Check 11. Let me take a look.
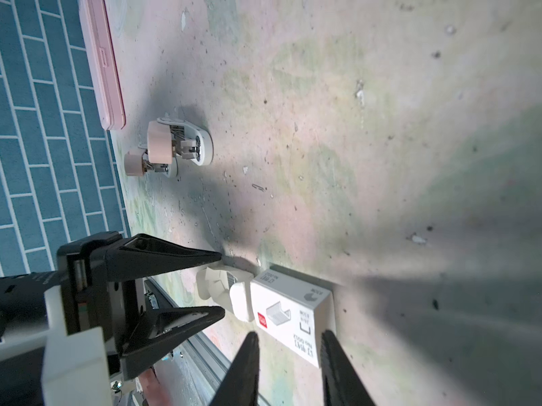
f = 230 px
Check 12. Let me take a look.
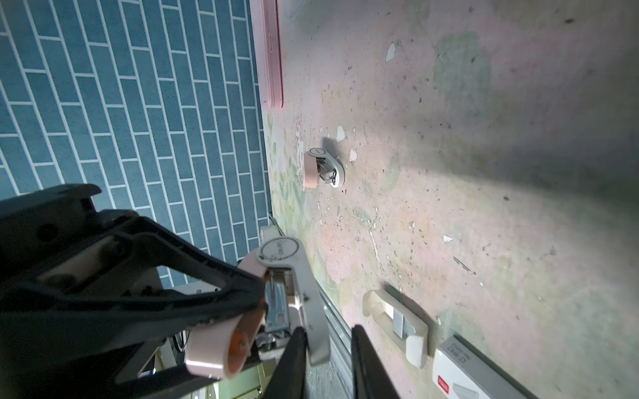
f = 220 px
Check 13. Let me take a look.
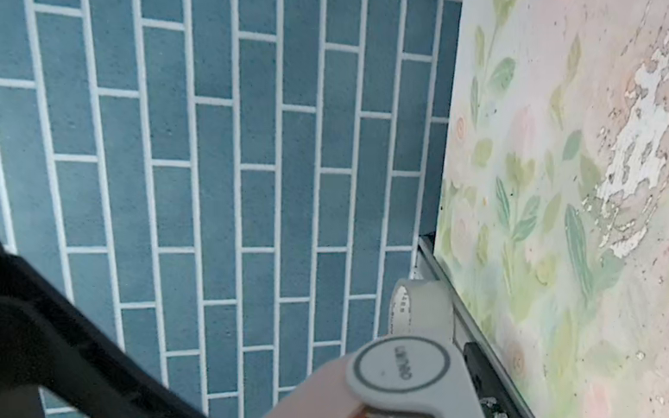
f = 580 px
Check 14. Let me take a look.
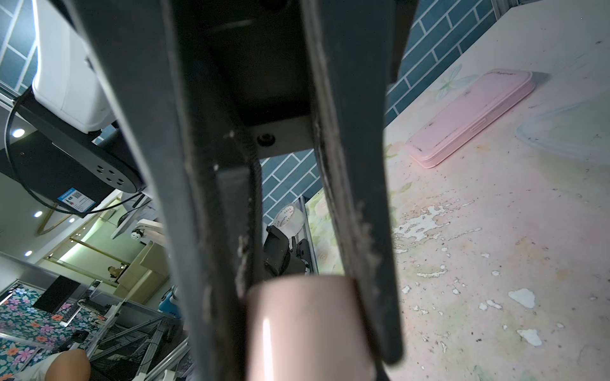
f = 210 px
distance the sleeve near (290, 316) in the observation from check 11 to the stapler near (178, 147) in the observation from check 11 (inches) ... 5.8
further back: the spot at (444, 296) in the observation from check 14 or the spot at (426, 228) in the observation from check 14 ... spot at (426, 228) in the observation from check 14
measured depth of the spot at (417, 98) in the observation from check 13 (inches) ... 26.7
